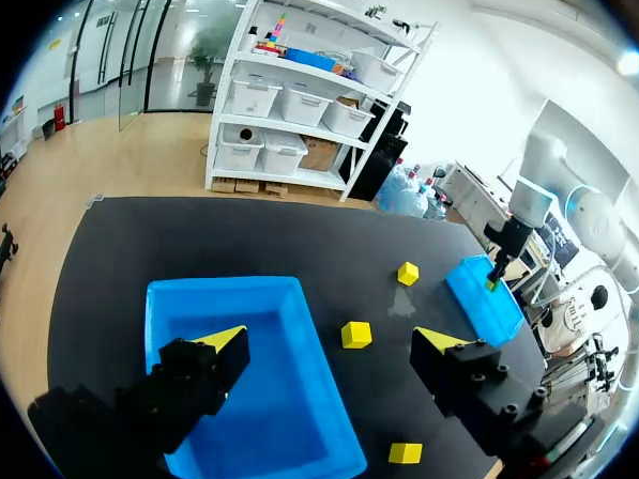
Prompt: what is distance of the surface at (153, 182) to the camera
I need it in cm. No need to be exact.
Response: about 132 centimetres

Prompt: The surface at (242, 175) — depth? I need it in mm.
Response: about 1447 millimetres

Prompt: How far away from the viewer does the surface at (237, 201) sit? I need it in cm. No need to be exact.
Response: about 40 centimetres

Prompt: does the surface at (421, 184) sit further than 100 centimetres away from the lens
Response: yes

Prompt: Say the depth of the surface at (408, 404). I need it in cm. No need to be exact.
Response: about 24 centimetres

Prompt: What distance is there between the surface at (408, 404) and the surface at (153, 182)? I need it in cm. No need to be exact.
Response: about 187 centimetres

